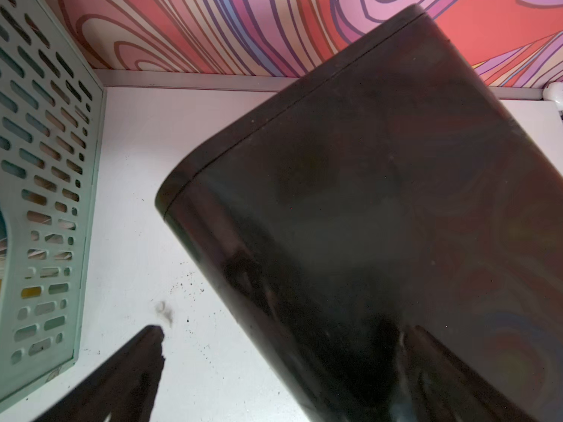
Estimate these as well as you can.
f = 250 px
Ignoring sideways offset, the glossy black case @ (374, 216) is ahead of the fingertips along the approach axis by 3.3 centimetres.
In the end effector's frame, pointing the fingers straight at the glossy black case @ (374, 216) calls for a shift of 4.0 centimetres to the right and 3.2 centimetres up.
